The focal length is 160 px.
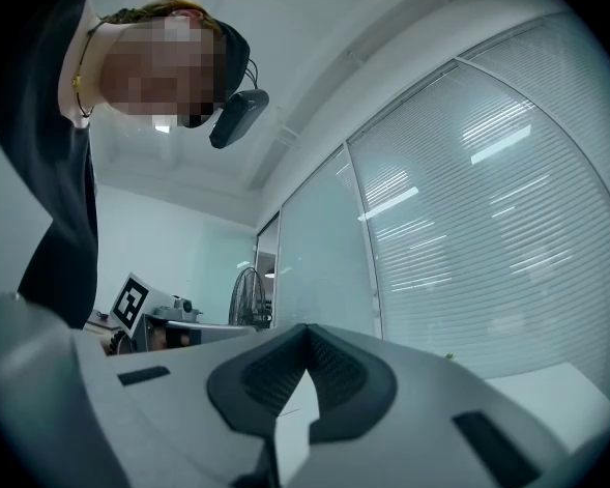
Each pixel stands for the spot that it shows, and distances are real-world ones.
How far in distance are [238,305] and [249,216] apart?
1801 millimetres

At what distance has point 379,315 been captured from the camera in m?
0.625

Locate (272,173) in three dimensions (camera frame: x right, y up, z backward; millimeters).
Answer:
(-559, 1235, -2588)

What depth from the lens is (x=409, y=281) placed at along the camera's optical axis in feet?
1.855

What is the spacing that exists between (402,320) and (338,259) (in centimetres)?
49.4

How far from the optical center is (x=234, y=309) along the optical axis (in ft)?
3.847

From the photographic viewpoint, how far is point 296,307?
1159 mm

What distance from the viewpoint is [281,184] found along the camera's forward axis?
6.705 ft

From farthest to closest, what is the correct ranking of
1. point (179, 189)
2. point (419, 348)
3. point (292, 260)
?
1. point (179, 189)
2. point (292, 260)
3. point (419, 348)

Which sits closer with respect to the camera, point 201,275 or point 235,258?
point 201,275

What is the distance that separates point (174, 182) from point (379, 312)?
10.340 feet

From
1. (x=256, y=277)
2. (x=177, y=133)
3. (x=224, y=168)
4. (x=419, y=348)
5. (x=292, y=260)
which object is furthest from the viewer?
(x=224, y=168)

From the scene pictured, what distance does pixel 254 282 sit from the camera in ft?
3.587

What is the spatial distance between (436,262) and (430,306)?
167 millimetres

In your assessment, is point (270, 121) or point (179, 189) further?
point (179, 189)

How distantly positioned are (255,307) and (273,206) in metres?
1.386

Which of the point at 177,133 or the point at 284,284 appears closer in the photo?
the point at 284,284

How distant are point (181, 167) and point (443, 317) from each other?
11.804ft

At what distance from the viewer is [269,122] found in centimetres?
171.7

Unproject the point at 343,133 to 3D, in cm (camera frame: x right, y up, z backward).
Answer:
(31.8, 92.6, -113.8)

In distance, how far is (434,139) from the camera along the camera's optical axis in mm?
551

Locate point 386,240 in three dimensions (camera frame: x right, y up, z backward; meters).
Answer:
(0.392, 0.017, -0.700)

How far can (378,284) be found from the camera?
2.224ft
